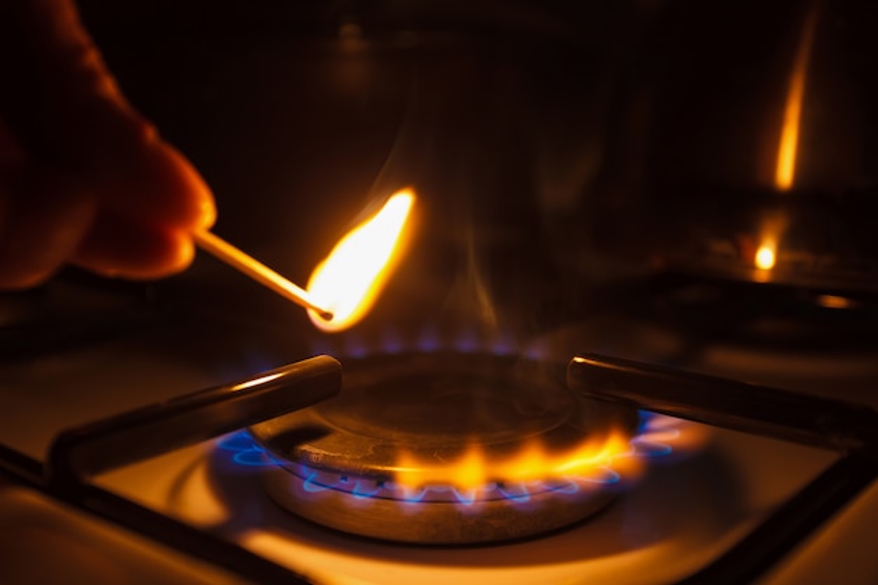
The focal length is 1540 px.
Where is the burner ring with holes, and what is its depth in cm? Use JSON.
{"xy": [435, 436], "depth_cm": 28.1}
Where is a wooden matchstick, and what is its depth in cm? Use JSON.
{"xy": [257, 271], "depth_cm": 29.7}
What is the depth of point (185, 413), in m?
0.263
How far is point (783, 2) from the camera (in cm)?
37.9
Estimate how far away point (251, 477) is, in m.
0.287
